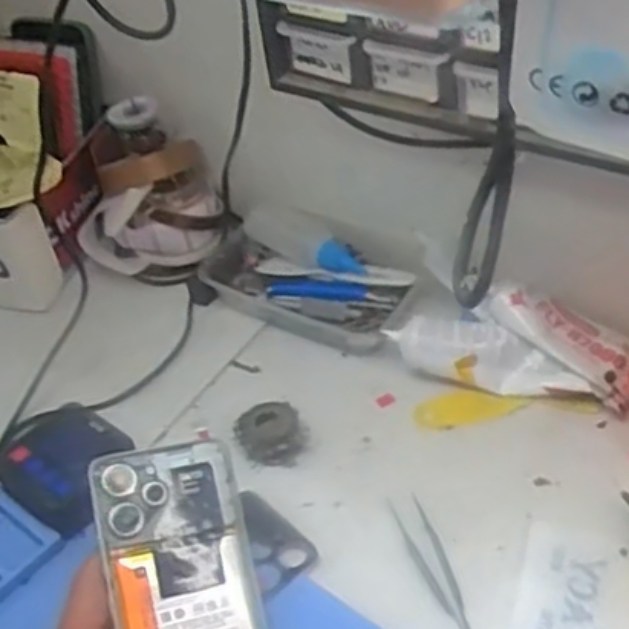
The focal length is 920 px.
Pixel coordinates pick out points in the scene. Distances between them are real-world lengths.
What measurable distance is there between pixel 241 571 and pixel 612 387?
27.4 cm

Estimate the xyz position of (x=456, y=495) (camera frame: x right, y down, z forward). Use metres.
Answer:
(0.092, 0.116, 0.587)

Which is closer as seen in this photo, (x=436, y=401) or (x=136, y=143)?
(x=436, y=401)

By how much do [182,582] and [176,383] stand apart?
0.234 meters

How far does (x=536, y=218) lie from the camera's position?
646 millimetres

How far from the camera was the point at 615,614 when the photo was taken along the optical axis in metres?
0.508

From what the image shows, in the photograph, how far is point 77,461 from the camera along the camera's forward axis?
0.597m

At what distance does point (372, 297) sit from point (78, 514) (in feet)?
0.878

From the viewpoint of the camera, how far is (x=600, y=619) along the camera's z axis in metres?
0.507

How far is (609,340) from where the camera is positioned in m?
0.637

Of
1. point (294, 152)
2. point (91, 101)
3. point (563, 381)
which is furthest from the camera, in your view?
point (91, 101)

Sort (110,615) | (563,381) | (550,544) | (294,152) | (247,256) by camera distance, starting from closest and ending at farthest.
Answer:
(110,615)
(550,544)
(563,381)
(294,152)
(247,256)

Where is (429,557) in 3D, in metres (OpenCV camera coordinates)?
(0.070, 0.148, 0.557)

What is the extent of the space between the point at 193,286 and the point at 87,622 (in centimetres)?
33.9

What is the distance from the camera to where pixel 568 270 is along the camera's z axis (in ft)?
2.269

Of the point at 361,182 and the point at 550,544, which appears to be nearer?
the point at 550,544

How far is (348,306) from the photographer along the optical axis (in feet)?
2.322

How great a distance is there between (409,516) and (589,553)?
113 mm

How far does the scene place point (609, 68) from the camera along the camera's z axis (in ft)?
0.654

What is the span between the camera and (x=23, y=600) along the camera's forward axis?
57.4 centimetres

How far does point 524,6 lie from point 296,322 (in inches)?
20.56

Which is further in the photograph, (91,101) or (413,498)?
(91,101)

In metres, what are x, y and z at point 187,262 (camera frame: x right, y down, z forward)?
(-0.108, -0.045, 0.795)
